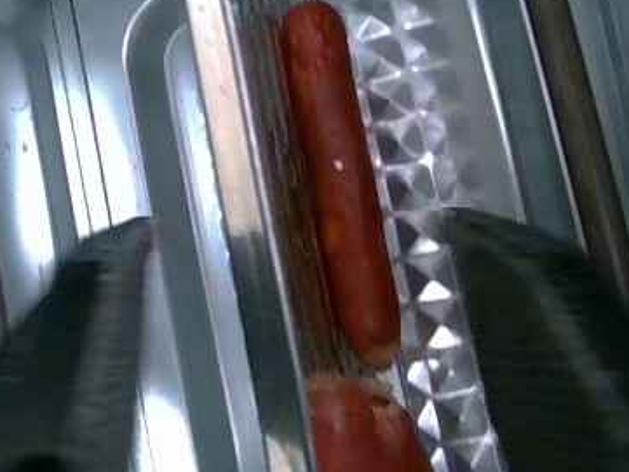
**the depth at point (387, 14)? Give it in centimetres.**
Around 23.9cm.

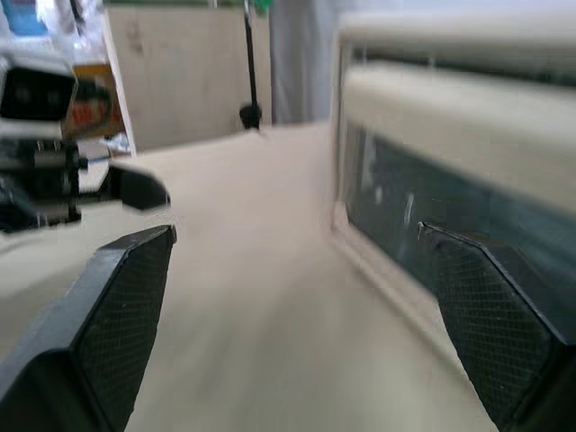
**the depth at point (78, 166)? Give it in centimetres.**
Around 23.4cm.

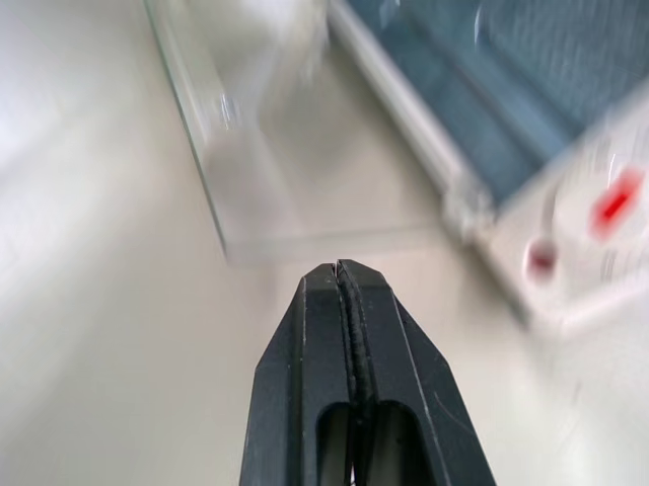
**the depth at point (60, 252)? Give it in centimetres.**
Around 16.0cm.

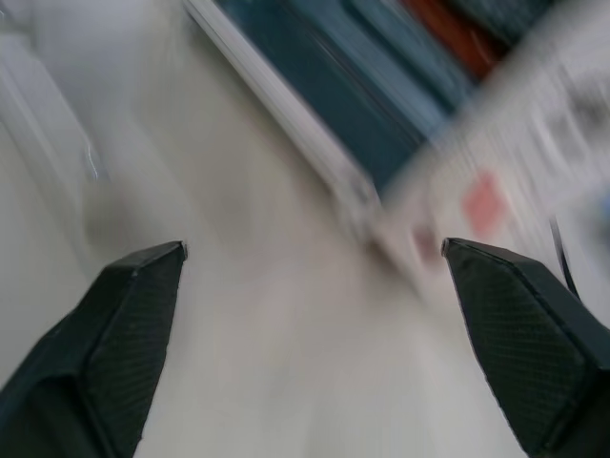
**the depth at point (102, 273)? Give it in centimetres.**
Around 7.1cm.

